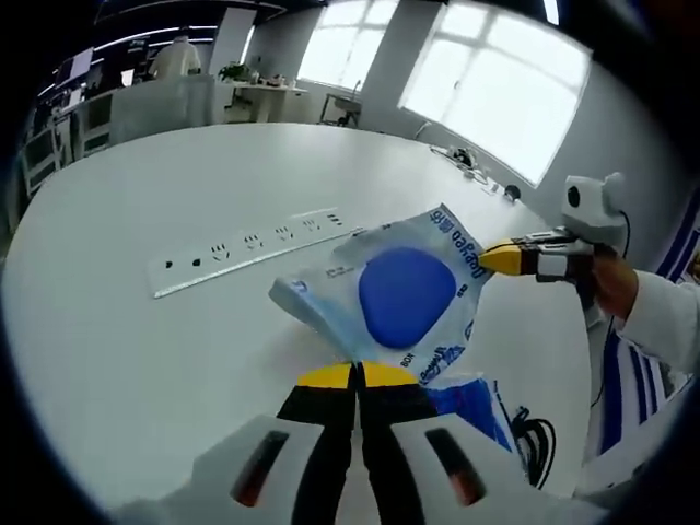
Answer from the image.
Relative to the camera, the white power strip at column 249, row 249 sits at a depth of 0.24 m.
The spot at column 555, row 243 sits 0.19 m from the camera.
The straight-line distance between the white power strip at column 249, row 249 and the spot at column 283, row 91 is 3.12 m.
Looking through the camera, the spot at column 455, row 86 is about 1.71 m away.
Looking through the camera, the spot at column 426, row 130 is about 2.10 m away.
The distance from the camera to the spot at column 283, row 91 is 2.29 m.
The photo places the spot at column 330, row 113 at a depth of 2.59 m.
